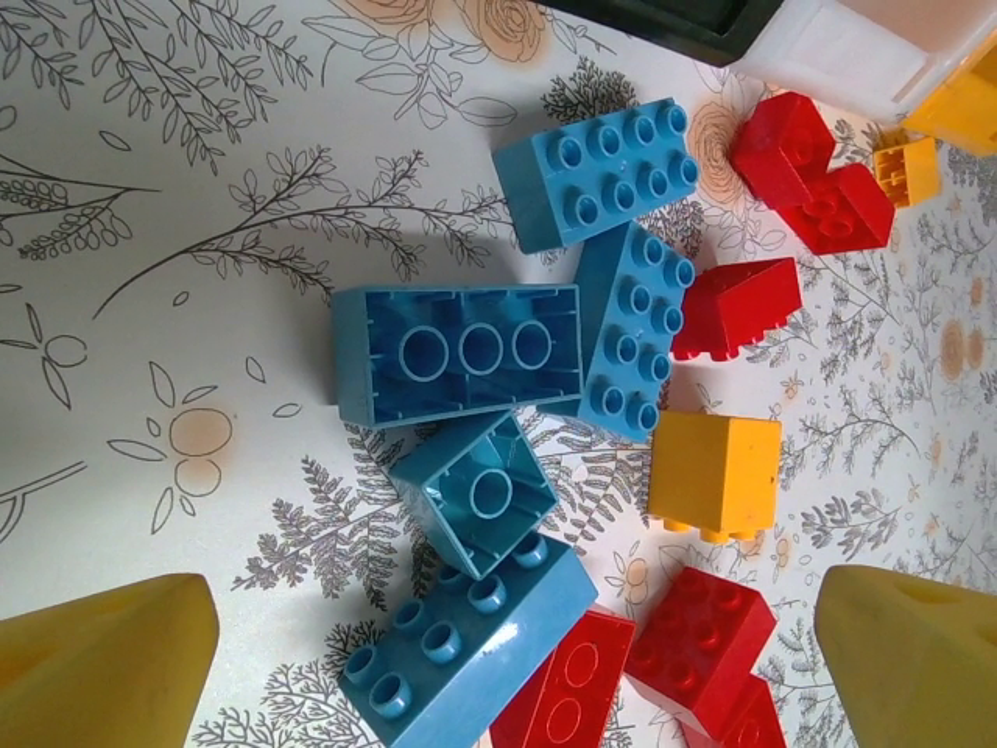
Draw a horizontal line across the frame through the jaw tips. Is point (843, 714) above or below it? below
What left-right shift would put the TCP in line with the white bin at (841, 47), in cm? right: 11.7 cm
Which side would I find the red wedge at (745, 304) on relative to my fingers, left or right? right
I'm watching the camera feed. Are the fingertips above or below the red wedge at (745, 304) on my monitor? below
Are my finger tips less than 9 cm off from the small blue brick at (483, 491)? yes
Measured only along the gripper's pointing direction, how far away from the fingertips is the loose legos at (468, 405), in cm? 6.4 cm
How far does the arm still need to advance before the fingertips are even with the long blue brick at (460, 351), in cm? 6.6 cm
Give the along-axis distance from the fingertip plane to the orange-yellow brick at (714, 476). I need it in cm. 9.7 cm
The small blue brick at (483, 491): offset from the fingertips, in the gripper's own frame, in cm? left: 0.7 cm, down: 2.5 cm, forward: 6.1 cm
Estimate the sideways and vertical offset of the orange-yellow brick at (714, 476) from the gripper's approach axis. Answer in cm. right: 6.8 cm, down: 4.6 cm
